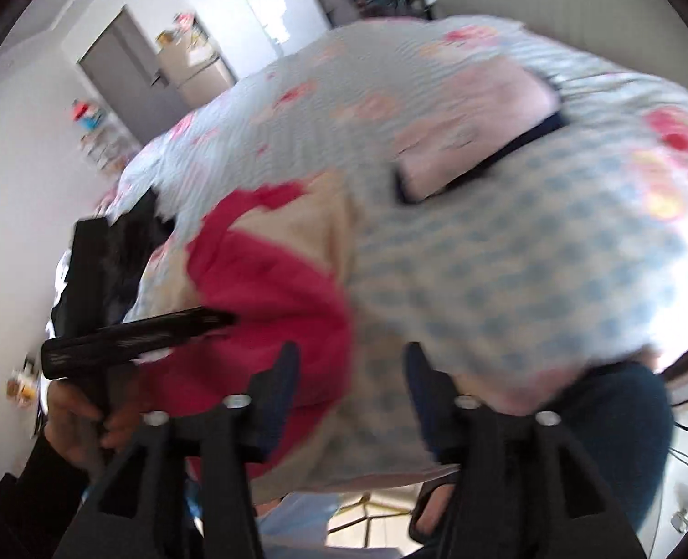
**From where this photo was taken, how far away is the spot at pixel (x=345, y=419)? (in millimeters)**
About 208 mm

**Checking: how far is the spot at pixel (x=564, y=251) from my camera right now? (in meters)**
About 0.157 m

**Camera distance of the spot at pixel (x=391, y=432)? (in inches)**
About 7.5 in

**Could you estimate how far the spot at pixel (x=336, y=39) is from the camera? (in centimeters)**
About 81.2 cm

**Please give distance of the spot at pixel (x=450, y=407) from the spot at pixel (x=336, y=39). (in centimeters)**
About 123.6 cm

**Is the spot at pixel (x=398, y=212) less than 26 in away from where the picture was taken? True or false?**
True

